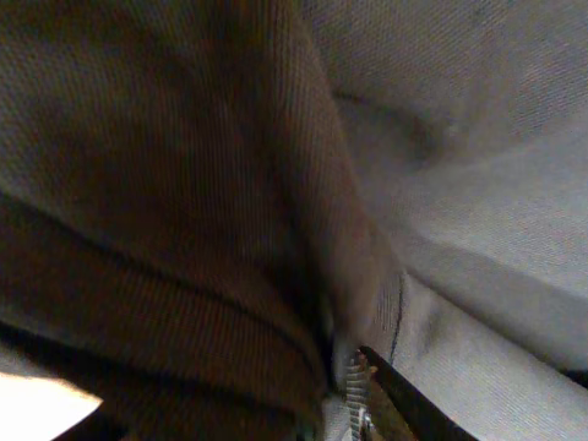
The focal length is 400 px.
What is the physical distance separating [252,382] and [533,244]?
0.328 ft

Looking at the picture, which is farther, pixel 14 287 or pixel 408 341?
pixel 408 341

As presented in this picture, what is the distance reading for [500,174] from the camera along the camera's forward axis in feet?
0.39

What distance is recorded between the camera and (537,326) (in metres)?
0.14

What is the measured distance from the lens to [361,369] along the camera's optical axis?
0.09m

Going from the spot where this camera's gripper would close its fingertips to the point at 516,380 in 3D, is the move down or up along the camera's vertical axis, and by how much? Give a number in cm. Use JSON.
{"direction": "down", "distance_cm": 2.3}

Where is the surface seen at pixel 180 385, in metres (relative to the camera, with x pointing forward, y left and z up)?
(0.074, 0.021, -0.031)

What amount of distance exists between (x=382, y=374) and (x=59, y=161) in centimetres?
7.3

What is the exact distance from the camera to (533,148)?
11.1cm

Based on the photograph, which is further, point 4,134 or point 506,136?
point 506,136

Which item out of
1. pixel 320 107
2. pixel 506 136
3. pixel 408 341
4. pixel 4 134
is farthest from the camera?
pixel 408 341

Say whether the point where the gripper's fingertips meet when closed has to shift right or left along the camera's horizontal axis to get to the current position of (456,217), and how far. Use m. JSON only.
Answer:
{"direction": "right", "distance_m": 0.056}

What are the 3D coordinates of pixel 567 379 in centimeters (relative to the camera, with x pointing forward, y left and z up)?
(15.0, -10.1, -5.9)

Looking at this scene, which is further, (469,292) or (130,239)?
(469,292)

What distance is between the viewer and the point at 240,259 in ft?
0.30

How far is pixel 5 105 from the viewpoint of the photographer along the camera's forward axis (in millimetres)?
66

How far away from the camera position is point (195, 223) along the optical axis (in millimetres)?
88

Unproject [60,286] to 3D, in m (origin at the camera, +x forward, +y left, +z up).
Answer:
(0.073, 0.044, -0.012)

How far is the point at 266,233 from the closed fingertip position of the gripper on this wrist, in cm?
3.1

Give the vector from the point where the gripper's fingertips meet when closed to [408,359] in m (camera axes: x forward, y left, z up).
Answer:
(0.045, -0.045, -0.014)

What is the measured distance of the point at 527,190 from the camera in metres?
0.12

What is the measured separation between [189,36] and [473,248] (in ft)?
0.34

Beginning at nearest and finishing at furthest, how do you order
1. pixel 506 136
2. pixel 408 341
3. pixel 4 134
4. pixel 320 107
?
pixel 4 134, pixel 320 107, pixel 506 136, pixel 408 341

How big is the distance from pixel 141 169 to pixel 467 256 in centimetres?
10.4

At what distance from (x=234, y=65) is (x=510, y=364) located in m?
0.14

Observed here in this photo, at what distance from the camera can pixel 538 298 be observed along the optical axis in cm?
14.0
